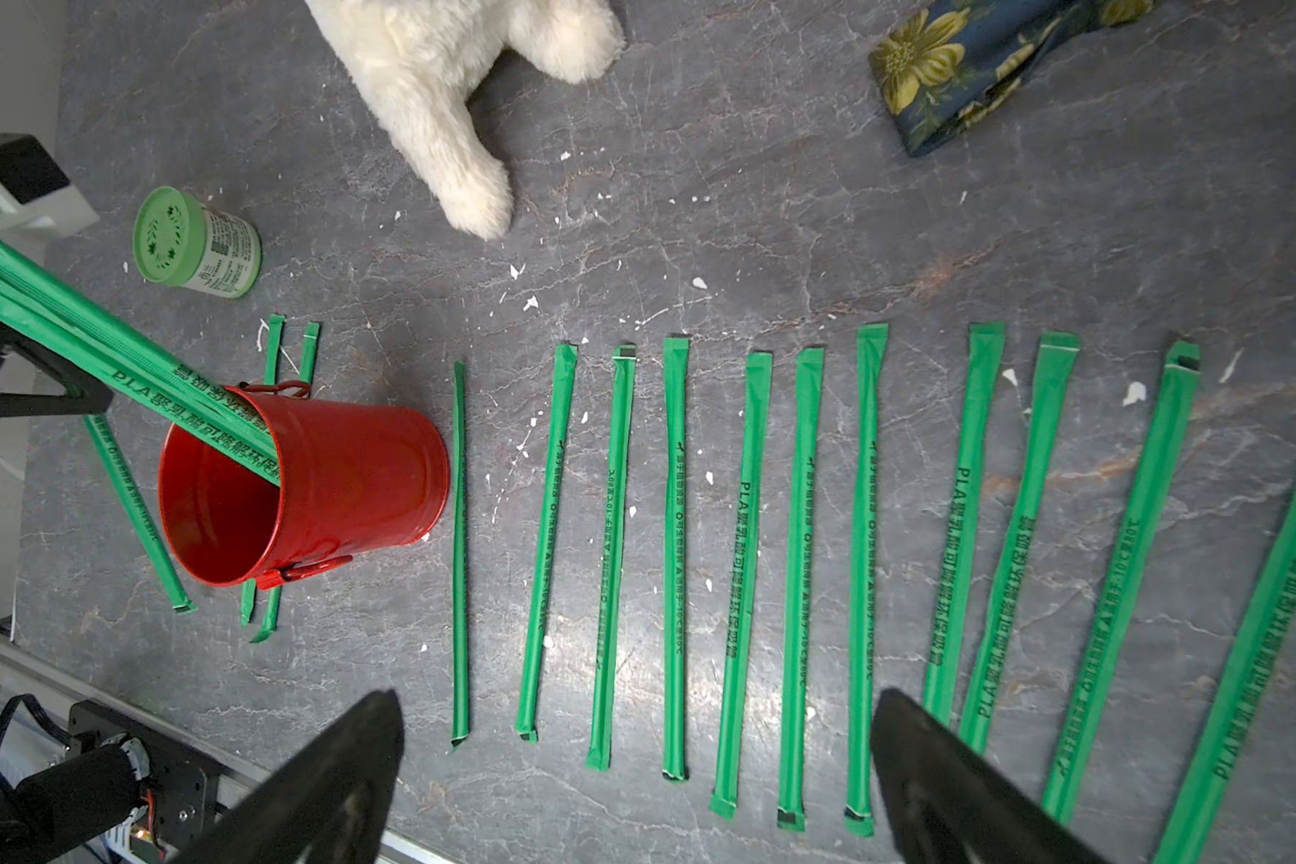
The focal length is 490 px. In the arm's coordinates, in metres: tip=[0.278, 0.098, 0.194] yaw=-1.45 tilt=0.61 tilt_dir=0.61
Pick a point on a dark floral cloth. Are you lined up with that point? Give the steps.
Dark floral cloth: at (952, 62)
Going straight down, the gripper lands at: (750, 558)
Offset right in the picture ≈ 0.096 m
Offset up in the picture ≈ 0.221 m
Picture right, in the arm's axes = (cos(yaw), sin(yaw)) = (cos(-1.45), sin(-1.45)) = (0.121, -0.993)
Picture up, in the arm's axes = (-sin(yaw), cos(yaw)) = (0.993, 0.121)
Move = offset right × picture right + offset up × picture up = 0.096 × (0.121, -0.993) + 0.221 × (0.993, 0.121) = (0.231, -0.069) m
Target = tip + move = (0.278, 0.098) + (0.231, -0.069) = (0.509, 0.029) m
Length of the move = √(0.231² + (-0.069)²) = 0.241 m
Lined up (within 0.02 m)? 0.241 ≥ 0.02, so no
